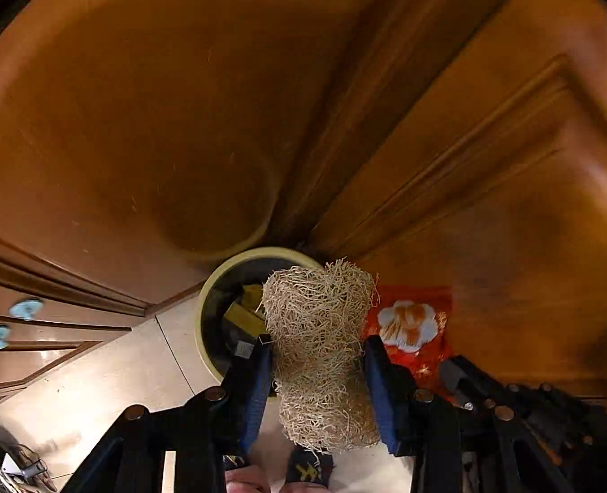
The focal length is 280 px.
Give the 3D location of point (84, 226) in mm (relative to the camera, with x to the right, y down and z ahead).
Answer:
(-147, -18, 143)

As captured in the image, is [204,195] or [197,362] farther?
[197,362]

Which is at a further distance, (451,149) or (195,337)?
(195,337)

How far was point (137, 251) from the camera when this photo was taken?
0.227 m

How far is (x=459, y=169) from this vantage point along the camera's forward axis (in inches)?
7.49

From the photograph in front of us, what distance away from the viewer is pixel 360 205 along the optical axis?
1.117ft

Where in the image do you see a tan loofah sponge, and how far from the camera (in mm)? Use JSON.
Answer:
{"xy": [321, 356], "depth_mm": 95}

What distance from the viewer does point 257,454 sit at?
0.510 m

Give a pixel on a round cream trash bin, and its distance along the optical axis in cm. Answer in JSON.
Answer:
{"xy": [207, 302], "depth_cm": 40.2}

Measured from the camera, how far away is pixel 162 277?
33.2cm

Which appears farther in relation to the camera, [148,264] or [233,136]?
[148,264]

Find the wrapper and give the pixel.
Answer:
[410, 327]

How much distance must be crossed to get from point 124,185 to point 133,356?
0.559m

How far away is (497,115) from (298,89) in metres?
0.132

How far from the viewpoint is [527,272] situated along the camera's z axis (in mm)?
156

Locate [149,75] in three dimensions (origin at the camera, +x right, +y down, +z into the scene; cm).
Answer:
(-6.2, -7.1, 8.3)

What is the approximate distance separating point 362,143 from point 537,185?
158 mm

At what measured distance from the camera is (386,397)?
72 millimetres

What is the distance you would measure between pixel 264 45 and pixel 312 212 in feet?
1.008

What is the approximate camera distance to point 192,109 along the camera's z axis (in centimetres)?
11.6
